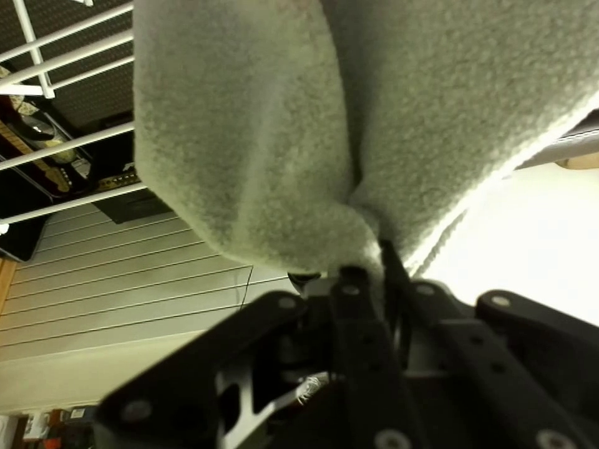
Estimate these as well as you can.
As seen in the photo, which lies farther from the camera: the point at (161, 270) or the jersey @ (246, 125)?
the point at (161, 270)
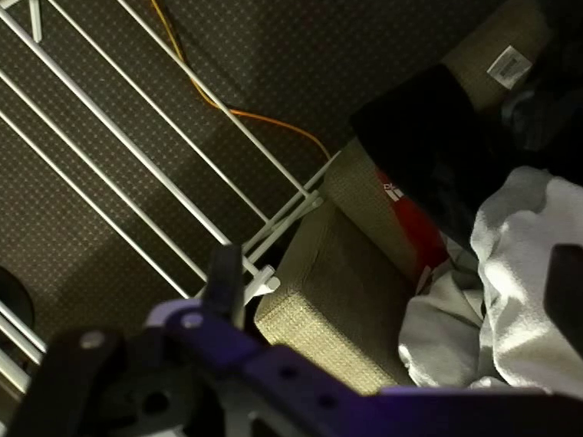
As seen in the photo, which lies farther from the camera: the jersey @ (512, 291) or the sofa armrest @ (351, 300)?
the sofa armrest
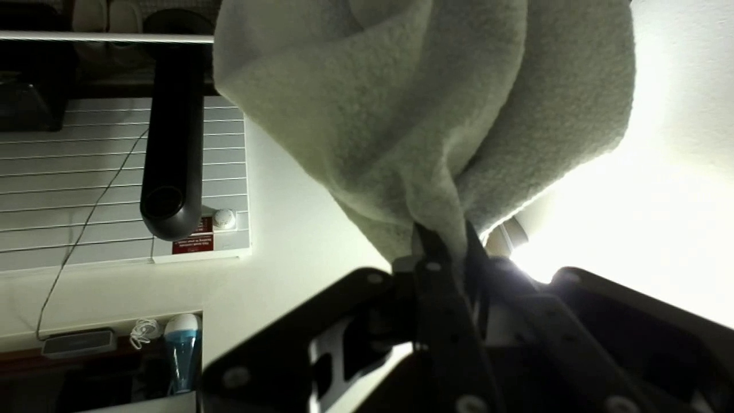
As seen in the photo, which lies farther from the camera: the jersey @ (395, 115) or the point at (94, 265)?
the point at (94, 265)
